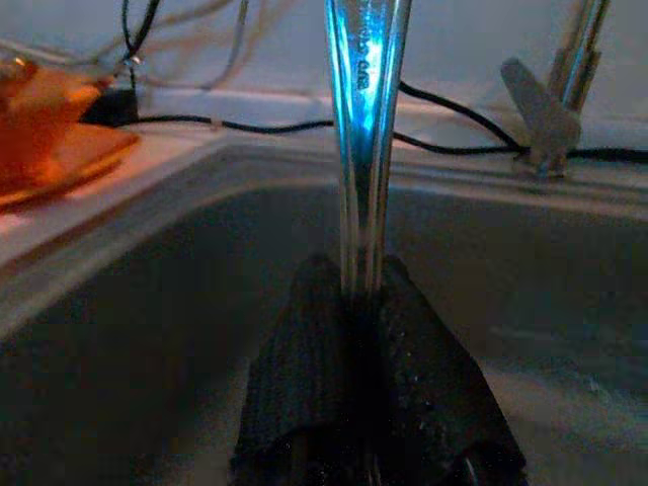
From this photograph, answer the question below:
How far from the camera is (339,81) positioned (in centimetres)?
7.7

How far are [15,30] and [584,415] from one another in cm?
66.5

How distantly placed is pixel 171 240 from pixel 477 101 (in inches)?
11.11

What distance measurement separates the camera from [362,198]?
73 mm

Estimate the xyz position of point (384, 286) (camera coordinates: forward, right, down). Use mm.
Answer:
(79, 12, 9)

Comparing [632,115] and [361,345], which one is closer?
[361,345]

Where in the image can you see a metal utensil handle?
(363,122)

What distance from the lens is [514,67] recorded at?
0.870 feet

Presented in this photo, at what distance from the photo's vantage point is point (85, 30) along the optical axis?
0.41 meters

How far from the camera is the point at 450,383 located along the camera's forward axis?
0.06m

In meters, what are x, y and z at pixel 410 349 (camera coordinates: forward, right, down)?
(0.064, 0.014, 0.017)

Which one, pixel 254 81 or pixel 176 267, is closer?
pixel 176 267

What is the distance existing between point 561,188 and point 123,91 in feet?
1.32

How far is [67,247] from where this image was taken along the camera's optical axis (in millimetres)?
207

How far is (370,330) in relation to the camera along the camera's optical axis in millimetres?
75

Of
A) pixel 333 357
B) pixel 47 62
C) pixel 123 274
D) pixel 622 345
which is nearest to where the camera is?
pixel 333 357

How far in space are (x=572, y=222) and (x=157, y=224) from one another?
0.918 ft

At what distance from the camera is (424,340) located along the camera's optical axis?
6.5cm
